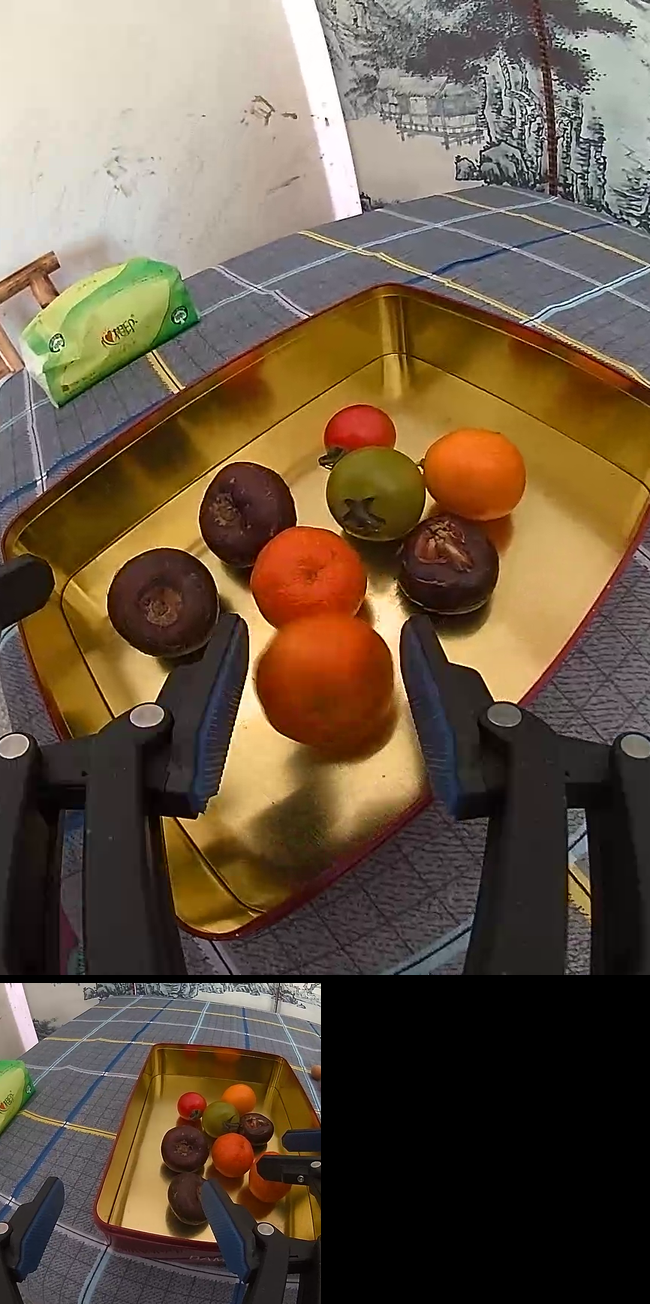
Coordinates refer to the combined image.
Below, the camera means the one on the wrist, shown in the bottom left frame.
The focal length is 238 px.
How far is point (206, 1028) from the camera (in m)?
0.45
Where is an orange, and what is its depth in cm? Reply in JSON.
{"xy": [265, 1184], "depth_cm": 15.5}
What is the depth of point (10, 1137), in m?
0.26
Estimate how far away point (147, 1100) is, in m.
0.28
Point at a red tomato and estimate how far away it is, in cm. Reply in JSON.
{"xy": [191, 1105], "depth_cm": 23.5}
